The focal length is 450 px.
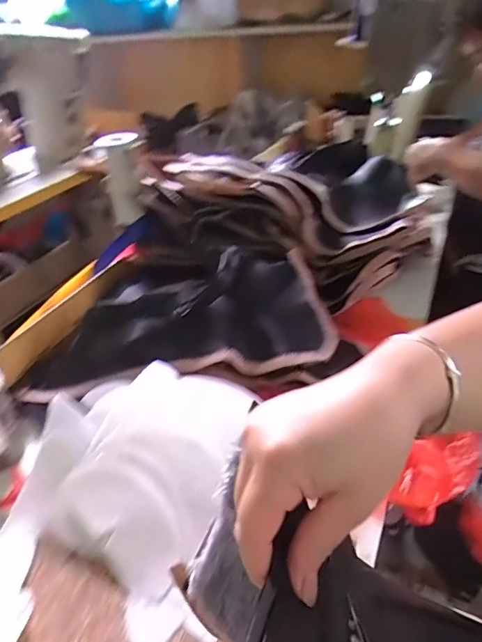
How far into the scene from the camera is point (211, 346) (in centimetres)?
64.3

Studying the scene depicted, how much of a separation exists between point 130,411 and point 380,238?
44.5cm

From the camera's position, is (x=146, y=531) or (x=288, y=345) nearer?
(x=146, y=531)

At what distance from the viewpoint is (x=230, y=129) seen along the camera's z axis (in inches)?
100.22

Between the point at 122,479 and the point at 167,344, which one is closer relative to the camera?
the point at 122,479

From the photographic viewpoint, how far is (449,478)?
0.513 m

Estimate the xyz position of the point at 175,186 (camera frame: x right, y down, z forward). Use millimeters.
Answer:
(-113, -232, 778)

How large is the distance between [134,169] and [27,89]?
56.26 inches

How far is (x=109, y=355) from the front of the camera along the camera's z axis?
2.153ft

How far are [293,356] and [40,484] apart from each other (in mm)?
331

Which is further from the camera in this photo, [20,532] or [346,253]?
[346,253]

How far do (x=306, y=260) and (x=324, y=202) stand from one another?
0.115m

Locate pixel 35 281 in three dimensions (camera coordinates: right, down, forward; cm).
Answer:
(-91.3, -17.5, 199.5)

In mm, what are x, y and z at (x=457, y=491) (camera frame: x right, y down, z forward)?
(245, 193, 509)

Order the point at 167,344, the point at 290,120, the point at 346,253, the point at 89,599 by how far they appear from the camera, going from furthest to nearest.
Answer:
the point at 290,120 → the point at 346,253 → the point at 167,344 → the point at 89,599

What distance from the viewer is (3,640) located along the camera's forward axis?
0.368 metres

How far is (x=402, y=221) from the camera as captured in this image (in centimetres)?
68.6

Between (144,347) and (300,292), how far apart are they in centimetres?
24.8

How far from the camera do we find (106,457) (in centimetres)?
48.3

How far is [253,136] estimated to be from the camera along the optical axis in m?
2.441

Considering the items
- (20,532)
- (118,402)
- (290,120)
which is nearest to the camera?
(20,532)

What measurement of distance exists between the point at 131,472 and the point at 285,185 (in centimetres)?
53.0

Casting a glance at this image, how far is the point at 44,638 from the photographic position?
37.4 centimetres
